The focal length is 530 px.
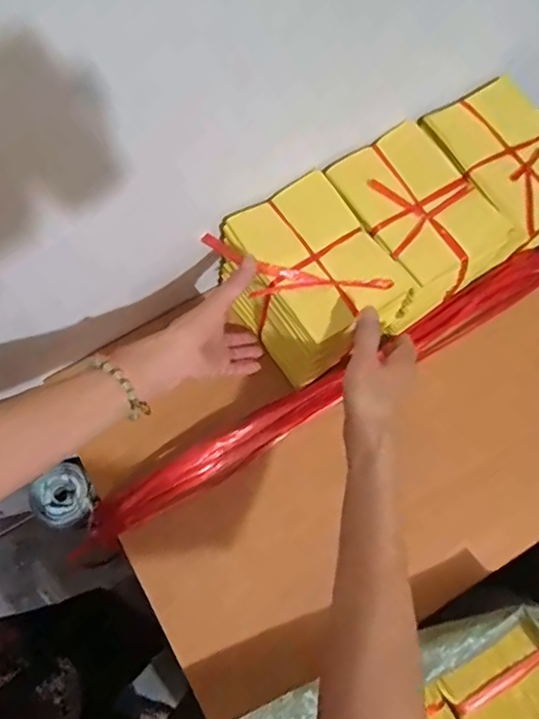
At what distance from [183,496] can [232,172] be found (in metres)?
0.339

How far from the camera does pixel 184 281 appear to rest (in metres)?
0.616

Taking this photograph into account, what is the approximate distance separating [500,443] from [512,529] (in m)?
0.093

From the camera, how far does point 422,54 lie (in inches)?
21.01

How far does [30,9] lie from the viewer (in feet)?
1.020

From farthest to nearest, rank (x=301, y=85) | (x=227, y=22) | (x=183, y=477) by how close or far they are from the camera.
(x=183, y=477) → (x=301, y=85) → (x=227, y=22)

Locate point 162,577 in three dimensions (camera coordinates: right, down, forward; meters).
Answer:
(-0.116, 0.235, 0.571)

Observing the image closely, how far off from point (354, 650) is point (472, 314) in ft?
1.404

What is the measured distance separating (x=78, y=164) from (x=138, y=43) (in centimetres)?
10.0

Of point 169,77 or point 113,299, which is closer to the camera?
point 169,77

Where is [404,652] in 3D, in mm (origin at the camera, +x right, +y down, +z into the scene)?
(82, 177, 323)

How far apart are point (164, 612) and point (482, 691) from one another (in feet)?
1.079

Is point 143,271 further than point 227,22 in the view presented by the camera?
Yes

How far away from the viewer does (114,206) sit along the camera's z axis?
18.87 inches

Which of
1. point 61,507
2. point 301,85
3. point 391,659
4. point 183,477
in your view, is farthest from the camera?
point 61,507

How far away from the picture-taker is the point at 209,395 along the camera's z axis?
61.8 cm

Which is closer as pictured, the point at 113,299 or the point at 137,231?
the point at 137,231

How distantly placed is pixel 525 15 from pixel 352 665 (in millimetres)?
589

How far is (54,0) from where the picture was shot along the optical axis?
1.043ft

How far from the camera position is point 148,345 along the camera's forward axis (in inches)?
18.89

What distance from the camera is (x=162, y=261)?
1.842ft

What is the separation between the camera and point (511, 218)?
1.800ft

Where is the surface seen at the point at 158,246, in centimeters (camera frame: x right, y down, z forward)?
(-11.3, -11.5, 54.4)
